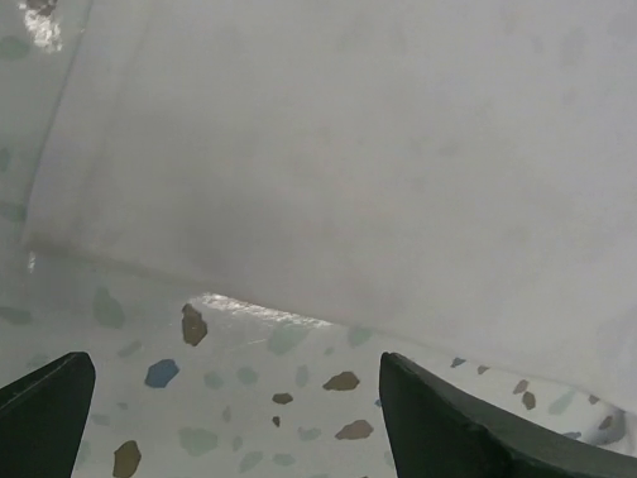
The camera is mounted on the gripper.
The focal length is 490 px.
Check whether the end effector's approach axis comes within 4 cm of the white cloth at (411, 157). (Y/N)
N.
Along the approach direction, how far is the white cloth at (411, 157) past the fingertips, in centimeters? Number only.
10.8
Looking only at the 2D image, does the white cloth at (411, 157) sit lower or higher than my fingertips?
Higher.
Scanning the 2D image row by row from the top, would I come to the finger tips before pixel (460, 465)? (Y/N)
Y.
